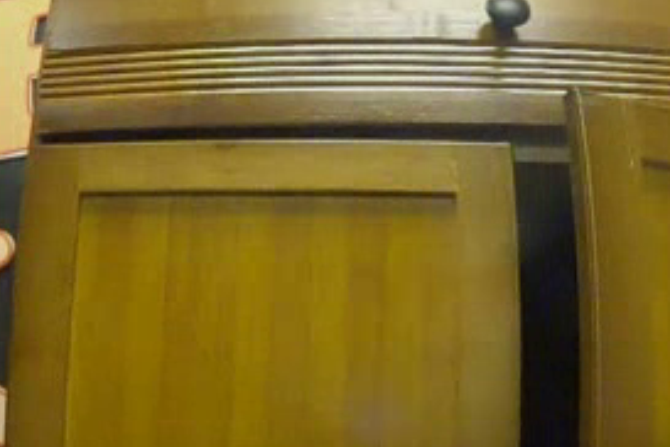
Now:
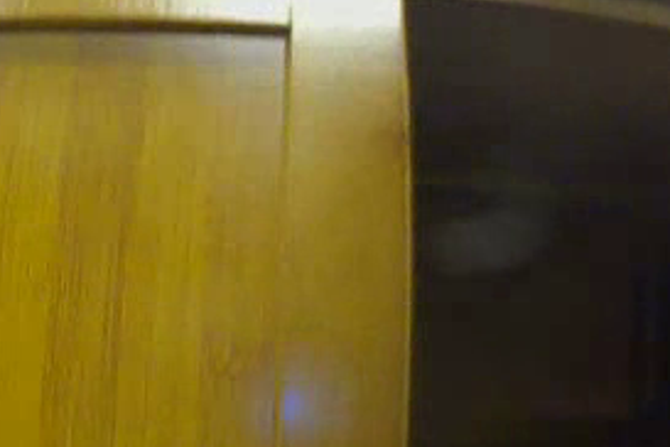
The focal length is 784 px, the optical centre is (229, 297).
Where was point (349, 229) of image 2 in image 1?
[486, 317]
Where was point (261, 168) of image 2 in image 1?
[438, 284]
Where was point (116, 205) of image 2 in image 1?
[362, 306]
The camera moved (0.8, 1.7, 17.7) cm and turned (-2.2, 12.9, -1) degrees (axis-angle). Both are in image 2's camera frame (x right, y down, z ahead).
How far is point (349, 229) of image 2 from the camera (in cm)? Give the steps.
Same point in image 1: (486, 317)
Lens distortion: too large to triangulate
Estimated depth ≈ 19.6 cm
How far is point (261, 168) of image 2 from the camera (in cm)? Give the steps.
Same point in image 1: (438, 284)
Lens distortion: too large to triangulate
Estimated depth ≈ 19.8 cm
